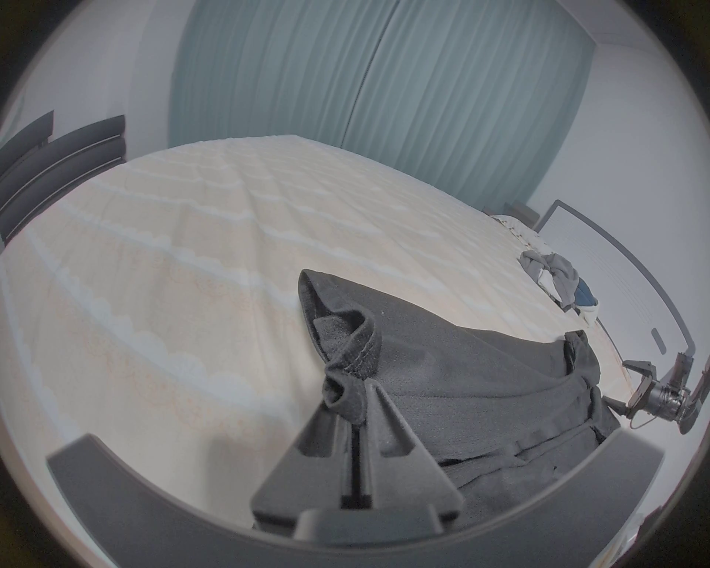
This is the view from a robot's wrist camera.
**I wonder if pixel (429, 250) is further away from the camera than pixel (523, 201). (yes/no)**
No.

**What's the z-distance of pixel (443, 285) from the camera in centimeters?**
The camera is 22.4cm from pixel (443, 285).

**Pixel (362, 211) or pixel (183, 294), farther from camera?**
Pixel (362, 211) sits farther back.

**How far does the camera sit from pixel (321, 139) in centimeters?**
It's about 117.1cm away.

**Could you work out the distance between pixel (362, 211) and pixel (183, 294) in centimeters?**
Estimated: 27.0cm.

